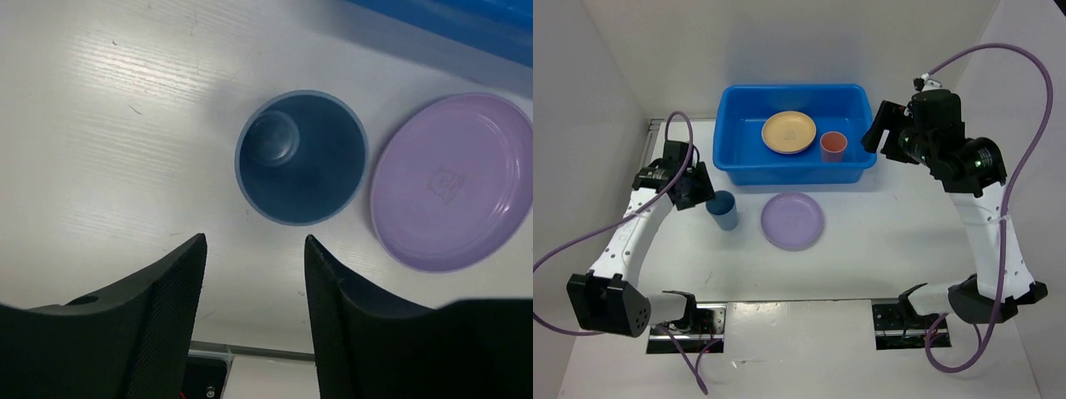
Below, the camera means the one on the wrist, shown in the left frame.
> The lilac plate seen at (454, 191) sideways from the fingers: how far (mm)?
I'd say 219 mm to the right.
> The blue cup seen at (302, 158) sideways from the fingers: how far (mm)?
I'd say 40 mm to the right.
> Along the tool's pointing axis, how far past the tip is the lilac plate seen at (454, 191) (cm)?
16 cm from the fingertips.
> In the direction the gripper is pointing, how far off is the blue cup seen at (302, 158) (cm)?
16 cm ahead.
